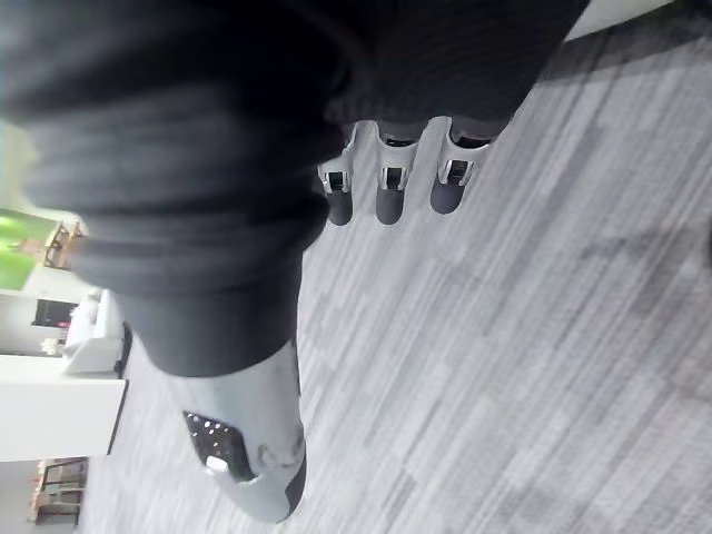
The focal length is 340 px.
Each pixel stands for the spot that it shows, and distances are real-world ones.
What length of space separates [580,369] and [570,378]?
22mm

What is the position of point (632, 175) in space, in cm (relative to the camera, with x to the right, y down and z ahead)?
(46.4, -16.8, 54.7)

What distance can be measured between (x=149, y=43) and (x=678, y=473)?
2.210ft

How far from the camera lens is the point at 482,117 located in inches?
3.47

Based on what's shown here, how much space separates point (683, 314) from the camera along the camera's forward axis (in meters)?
0.466

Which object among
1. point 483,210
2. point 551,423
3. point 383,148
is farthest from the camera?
point 483,210

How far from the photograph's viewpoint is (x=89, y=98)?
41 mm

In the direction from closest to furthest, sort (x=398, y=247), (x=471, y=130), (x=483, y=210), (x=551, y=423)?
1. (x=471, y=130)
2. (x=551, y=423)
3. (x=483, y=210)
4. (x=398, y=247)

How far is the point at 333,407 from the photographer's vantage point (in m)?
1.026

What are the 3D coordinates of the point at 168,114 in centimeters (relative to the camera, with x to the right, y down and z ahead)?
(-2.3, -2.1, 4.3)

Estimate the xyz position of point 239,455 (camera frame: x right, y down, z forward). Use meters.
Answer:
(-0.023, 0.037, 0.070)

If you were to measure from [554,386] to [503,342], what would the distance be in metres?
0.114

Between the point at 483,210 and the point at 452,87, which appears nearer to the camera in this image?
the point at 452,87

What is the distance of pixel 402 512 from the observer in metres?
0.763

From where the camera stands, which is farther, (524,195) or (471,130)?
(524,195)

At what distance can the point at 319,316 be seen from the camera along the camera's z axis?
1.182 metres

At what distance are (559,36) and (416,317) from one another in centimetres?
80.1

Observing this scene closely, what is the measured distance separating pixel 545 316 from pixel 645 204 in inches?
9.08

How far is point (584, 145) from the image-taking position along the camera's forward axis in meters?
0.616

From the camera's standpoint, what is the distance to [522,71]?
71 mm

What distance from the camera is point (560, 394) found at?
1.853 feet

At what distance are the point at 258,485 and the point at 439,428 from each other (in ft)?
2.445

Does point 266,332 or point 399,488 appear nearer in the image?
point 266,332
